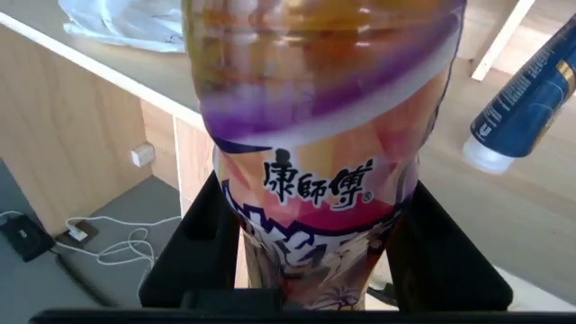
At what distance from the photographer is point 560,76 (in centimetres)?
22.8

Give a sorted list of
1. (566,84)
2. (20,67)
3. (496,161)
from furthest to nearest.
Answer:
(20,67) → (496,161) → (566,84)

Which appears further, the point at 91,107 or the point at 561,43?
the point at 91,107

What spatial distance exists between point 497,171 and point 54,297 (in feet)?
4.236

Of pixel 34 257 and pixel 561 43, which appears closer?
pixel 561 43

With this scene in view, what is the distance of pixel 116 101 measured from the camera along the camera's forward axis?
1.091 m

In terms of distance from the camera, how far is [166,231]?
1.206m

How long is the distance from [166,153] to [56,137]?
377mm

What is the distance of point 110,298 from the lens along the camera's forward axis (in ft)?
3.321

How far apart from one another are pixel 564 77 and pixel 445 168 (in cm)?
11.6

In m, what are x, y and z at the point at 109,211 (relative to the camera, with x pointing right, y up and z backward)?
(-0.740, -0.215, -1.261)

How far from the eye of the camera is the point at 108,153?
116.3 cm

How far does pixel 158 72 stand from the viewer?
1.111 ft

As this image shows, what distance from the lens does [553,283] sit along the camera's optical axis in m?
0.218

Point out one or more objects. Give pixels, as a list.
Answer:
- bottle (325, 135)

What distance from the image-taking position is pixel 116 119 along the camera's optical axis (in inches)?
44.23

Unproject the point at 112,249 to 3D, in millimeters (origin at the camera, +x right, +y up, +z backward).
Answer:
(-660, -344, -1142)

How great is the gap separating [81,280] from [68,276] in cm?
4.6
